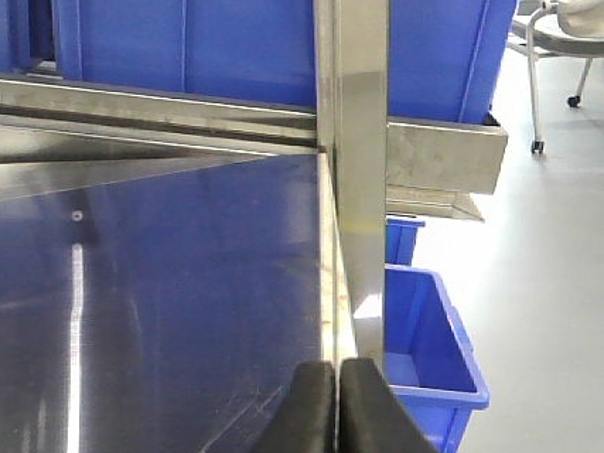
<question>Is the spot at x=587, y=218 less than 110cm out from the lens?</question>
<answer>No.</answer>
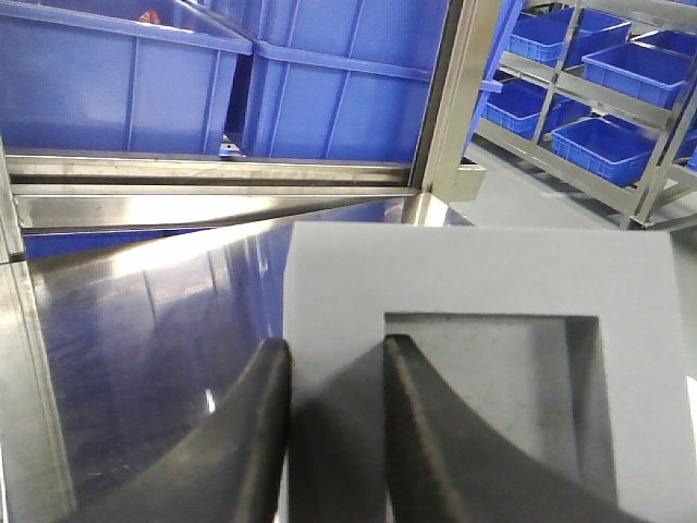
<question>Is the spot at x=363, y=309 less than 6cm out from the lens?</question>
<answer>No.</answer>
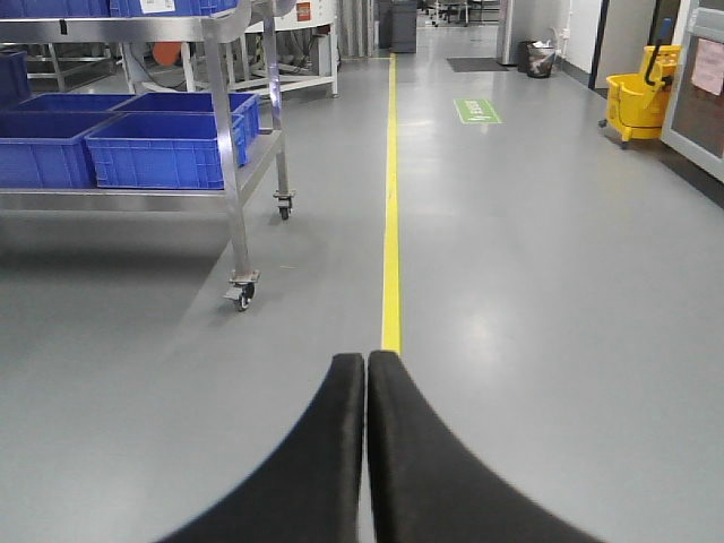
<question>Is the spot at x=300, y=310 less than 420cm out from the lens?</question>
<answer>Yes.</answer>
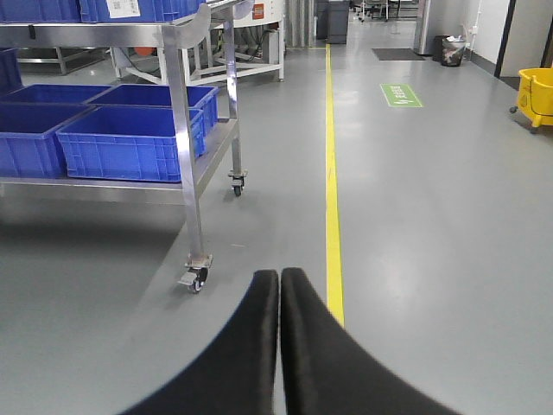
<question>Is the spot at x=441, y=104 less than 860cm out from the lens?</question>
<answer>Yes.</answer>
